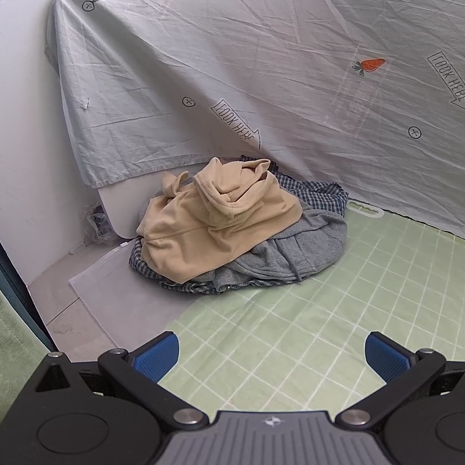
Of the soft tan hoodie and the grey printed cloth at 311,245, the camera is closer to the soft tan hoodie.
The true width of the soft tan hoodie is 131 mm.
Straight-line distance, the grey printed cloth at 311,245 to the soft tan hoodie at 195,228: 188 mm.
